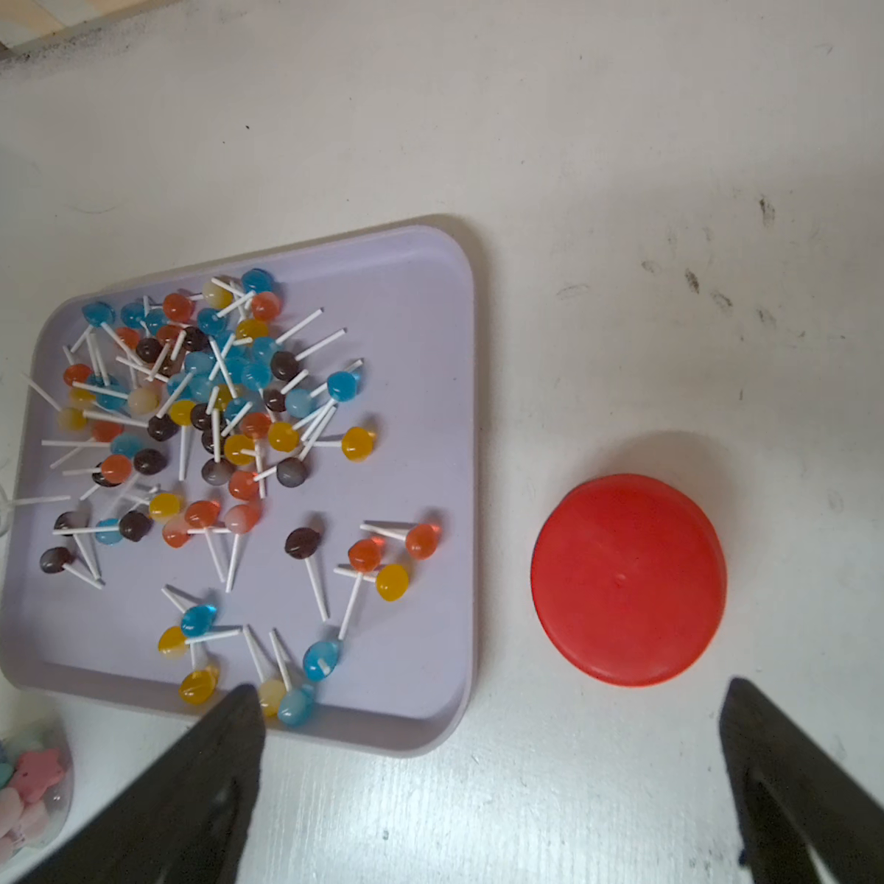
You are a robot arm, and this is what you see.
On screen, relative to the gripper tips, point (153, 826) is lower.
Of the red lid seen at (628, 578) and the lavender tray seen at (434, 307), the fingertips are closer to the red lid.
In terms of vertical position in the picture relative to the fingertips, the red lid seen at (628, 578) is further up.
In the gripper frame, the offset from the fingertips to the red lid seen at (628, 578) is 5.1 cm to the right, 3.1 cm down and 7.0 cm forward.
